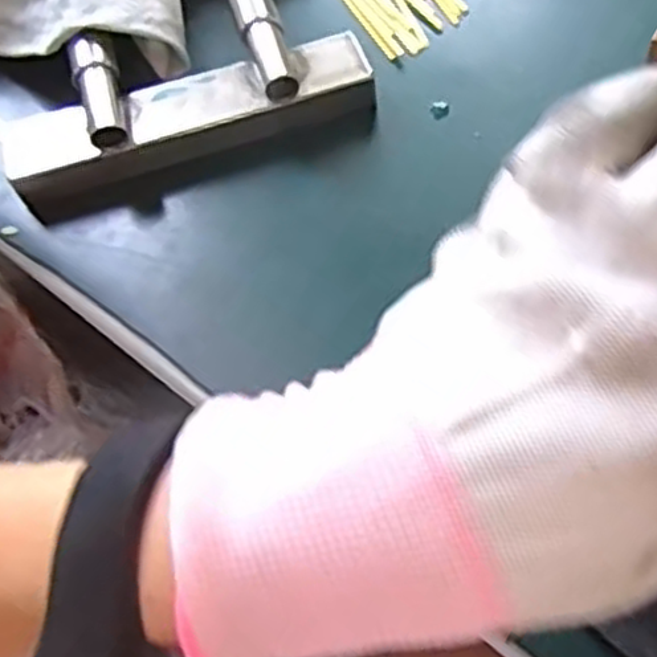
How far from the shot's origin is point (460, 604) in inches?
7.14

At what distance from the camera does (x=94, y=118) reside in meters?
0.457

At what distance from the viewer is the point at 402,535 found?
0.569 feet

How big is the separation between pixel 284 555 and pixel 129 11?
39.3cm

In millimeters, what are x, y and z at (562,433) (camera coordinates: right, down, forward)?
(43, 19, 166)

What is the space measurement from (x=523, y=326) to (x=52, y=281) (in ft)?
1.153

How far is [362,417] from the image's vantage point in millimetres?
188

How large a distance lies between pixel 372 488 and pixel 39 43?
40.3 centimetres

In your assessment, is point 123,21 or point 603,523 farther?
point 123,21

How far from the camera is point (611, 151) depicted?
171 millimetres

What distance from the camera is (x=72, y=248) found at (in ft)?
1.565

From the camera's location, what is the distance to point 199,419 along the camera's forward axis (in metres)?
0.203

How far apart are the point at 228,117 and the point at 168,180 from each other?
0.048m

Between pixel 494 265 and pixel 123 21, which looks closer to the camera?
pixel 494 265

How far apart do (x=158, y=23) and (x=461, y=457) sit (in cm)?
39.4

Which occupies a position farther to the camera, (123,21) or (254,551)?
(123,21)

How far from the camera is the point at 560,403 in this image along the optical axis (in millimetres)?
168

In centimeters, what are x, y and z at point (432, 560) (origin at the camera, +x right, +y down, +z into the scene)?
(2.0, 4.4, 17.4)

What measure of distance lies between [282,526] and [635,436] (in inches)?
2.73

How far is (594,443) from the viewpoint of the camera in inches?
6.46

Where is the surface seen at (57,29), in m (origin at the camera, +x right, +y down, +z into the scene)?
(-0.145, -0.160, 0.484)
